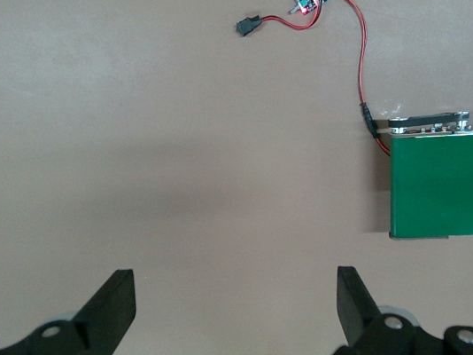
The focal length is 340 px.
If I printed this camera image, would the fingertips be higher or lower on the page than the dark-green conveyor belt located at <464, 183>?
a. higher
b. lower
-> b
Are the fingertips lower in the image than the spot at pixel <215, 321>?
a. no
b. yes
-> a
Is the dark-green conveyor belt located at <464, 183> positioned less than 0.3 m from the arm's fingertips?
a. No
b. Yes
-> a
